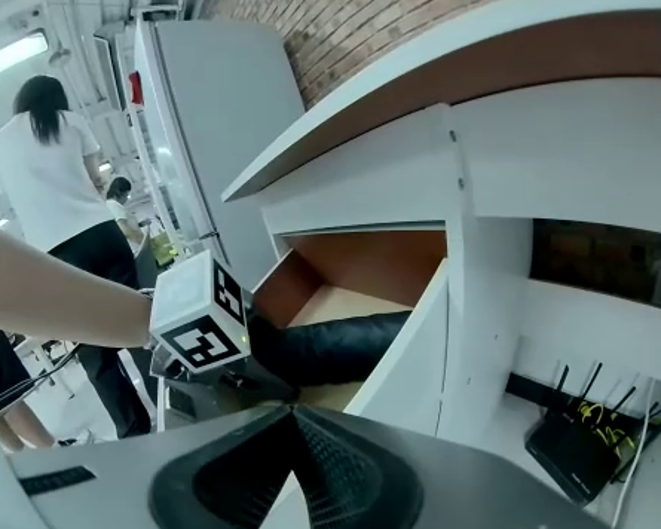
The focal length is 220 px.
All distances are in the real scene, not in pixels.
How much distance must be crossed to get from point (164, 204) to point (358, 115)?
1.228 meters

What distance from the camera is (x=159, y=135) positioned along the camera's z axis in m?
0.621

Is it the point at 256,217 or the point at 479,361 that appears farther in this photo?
the point at 256,217

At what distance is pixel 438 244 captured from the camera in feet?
0.613

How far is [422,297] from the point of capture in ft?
0.585

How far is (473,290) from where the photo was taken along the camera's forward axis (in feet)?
0.600

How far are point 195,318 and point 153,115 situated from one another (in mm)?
897

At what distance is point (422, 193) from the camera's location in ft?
0.550

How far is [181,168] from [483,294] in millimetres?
782

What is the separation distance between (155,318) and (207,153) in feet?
2.210

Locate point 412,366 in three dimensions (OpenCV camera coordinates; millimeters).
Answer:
(66, 78, 164)

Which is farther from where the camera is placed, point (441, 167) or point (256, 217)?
point (256, 217)

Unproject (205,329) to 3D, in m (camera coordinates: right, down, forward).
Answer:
(-0.096, 0.049, 0.153)

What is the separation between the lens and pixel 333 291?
0.425 m

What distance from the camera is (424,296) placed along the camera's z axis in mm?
179

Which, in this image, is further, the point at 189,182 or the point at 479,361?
the point at 189,182

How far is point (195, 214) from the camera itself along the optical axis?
0.627 m

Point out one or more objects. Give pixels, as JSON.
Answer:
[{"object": "black router", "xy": [581, 452]}]
